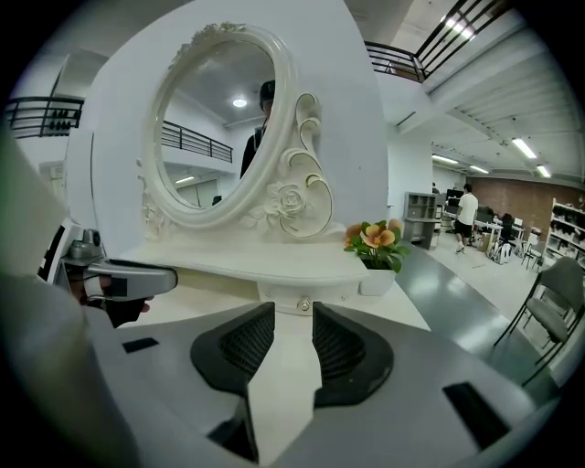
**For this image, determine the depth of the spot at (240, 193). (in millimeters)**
277 millimeters, roughly.

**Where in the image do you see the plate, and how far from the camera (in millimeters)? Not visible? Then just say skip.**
skip

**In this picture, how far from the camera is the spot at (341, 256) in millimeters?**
Roughly 234 millimeters from the viewpoint.

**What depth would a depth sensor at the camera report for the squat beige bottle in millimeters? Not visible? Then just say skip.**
skip

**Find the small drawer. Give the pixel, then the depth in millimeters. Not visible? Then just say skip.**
(322, 294), 198 millimeters

